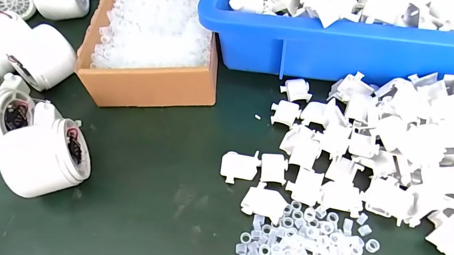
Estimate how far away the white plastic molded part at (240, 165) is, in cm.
28.2
